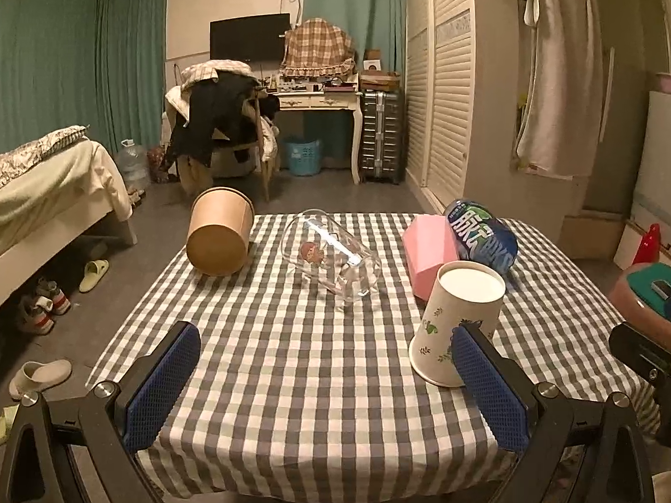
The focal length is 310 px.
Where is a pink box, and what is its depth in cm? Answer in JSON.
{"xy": [429, 253], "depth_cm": 29.1}
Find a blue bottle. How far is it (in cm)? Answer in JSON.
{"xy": [484, 238], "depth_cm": 30.1}
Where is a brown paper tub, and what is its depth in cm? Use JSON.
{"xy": [220, 231], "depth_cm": 31.8}
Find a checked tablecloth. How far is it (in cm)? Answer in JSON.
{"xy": [297, 375], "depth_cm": 22.2}
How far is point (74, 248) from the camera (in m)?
1.337
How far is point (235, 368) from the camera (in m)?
0.225
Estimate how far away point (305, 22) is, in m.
2.067
